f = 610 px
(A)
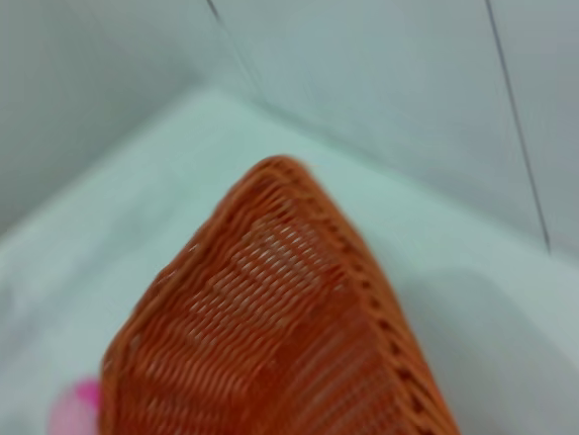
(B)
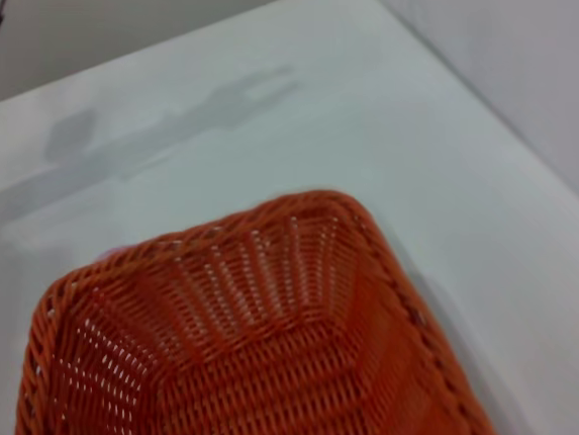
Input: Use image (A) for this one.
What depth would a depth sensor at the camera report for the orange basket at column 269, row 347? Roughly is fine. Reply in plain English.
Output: In camera coordinates, the orange basket at column 269, row 347 has a depth of 48 cm.
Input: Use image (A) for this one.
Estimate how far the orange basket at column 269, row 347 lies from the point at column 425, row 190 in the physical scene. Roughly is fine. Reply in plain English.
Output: Going straight from the point at column 425, row 190 to the orange basket at column 269, row 347 covers 19 cm.
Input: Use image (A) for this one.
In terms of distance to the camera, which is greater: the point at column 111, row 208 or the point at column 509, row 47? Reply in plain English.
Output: Of the point at column 111, row 208 and the point at column 509, row 47, the one sitting further away is the point at column 111, row 208.
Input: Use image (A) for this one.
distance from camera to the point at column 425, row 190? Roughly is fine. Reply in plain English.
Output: The distance from the camera to the point at column 425, row 190 is 53 cm.
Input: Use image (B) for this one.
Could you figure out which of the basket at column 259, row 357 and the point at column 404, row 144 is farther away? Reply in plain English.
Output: Between the basket at column 259, row 357 and the point at column 404, row 144, the greater distance from the camera belongs to the point at column 404, row 144.
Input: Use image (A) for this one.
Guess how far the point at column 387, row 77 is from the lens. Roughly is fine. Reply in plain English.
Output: The point at column 387, row 77 has a depth from the camera of 44 cm.
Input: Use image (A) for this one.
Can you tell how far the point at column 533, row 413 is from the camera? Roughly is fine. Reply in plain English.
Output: The estimated depth of the point at column 533, row 413 from the camera is 37 cm.
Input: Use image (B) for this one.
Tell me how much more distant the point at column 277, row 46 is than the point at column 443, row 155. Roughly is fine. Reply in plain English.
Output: Relative to the camera, the point at column 277, row 46 is deeper than the point at column 443, row 155 by 18 cm.
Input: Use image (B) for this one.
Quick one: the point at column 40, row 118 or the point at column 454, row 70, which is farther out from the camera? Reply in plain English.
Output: Of the point at column 454, row 70 and the point at column 40, row 118, the one with the larger depth is the point at column 40, row 118.
